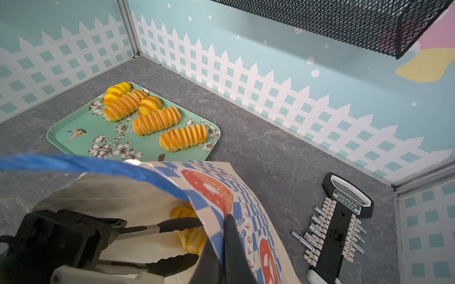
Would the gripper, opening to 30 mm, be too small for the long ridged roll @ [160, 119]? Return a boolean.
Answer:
true
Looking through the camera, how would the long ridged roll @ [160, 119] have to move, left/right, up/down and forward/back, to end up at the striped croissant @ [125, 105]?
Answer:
123 mm left, 45 mm up, 23 mm forward
